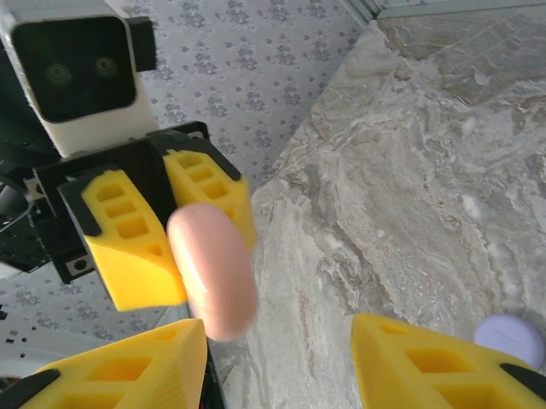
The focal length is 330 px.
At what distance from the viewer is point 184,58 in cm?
64.5

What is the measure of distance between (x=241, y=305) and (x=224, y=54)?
665mm

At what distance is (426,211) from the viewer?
40.3 centimetres

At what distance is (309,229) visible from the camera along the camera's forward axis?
557 millimetres

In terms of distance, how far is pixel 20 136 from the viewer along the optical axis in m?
0.205

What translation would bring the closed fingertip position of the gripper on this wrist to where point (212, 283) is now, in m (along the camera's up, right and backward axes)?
(0.012, -0.019, -0.004)

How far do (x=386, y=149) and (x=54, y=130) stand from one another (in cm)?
44.3

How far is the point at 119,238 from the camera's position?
4.64 inches

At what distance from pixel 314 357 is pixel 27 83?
0.426 meters

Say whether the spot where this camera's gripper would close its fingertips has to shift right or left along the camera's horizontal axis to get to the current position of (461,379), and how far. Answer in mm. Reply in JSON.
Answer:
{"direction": "right", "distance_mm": 32}

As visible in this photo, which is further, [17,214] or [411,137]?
[411,137]

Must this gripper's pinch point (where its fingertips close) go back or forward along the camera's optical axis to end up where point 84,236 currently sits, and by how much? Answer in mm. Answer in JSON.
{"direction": "forward", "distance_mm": 24}

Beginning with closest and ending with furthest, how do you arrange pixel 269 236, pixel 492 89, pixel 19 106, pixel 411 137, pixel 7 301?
pixel 19 106 < pixel 492 89 < pixel 411 137 < pixel 269 236 < pixel 7 301

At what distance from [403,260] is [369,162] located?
0.581 feet

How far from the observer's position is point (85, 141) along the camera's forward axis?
161 millimetres

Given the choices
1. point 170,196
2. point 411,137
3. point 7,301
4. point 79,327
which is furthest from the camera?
point 79,327

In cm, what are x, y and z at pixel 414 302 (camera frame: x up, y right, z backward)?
(-10.9, 15.5, -36.7)

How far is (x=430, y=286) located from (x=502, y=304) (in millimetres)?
70

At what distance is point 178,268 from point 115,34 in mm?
99

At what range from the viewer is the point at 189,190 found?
0.142 m

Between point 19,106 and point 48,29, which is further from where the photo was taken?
point 19,106

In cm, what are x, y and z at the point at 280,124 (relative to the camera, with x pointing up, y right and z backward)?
(18.7, 1.4, -77.6)

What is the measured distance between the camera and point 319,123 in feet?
2.213

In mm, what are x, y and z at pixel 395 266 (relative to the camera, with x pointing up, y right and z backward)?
(-75, 147, -404)

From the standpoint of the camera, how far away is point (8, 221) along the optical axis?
9.23 inches

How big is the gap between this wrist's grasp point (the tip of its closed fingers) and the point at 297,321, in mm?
420

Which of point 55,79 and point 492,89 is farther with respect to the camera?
point 492,89
